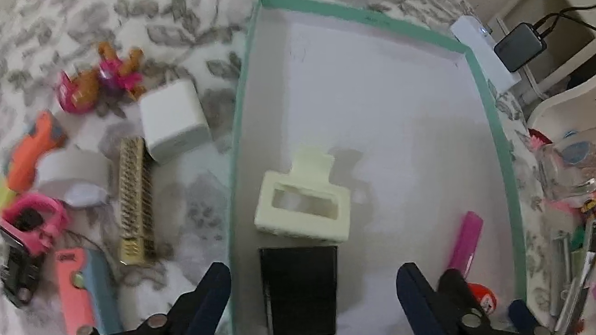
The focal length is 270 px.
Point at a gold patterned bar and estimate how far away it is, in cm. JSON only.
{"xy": [137, 202], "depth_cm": 13.8}
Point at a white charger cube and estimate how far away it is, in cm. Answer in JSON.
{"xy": [174, 126], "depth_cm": 14.8}
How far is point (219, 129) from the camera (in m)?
0.181
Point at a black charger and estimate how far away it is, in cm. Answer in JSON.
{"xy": [299, 298], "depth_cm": 13.4}
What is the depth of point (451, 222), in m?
0.200
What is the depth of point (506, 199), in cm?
20.4
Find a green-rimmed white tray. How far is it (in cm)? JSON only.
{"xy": [500, 152], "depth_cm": 21.1}
